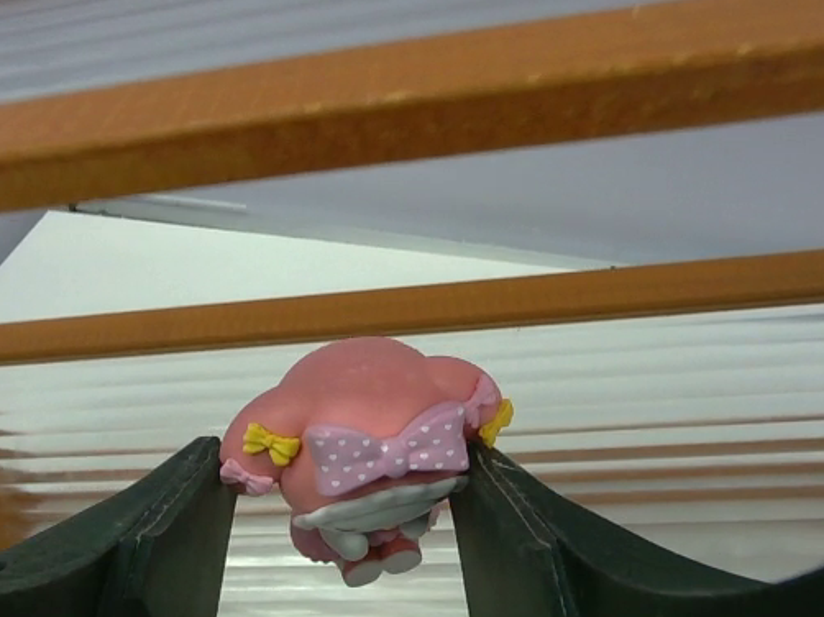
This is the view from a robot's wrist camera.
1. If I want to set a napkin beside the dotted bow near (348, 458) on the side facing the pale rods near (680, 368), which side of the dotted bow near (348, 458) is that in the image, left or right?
Right.
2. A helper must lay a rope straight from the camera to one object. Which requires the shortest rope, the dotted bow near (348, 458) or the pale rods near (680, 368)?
The dotted bow.
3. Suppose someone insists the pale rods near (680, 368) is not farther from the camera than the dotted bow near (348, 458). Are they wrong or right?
Wrong.
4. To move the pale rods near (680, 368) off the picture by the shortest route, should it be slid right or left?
Right.
